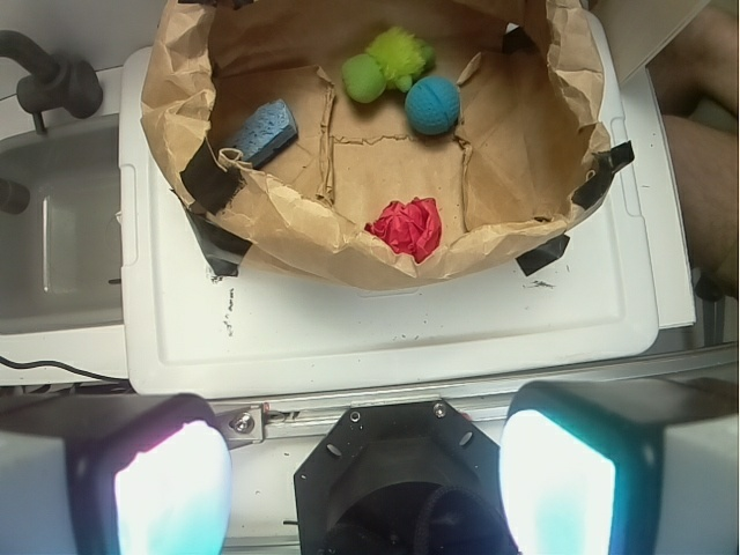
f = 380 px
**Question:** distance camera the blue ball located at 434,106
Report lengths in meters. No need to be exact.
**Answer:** 0.27 meters

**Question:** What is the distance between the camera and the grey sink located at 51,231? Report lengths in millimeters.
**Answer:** 335 millimeters

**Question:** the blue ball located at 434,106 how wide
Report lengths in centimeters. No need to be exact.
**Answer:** 4 centimeters

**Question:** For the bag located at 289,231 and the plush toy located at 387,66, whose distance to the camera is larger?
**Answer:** the plush toy

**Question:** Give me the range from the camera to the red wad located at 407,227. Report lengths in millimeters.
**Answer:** 252 millimeters

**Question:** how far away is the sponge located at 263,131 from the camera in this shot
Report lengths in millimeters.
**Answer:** 283 millimeters

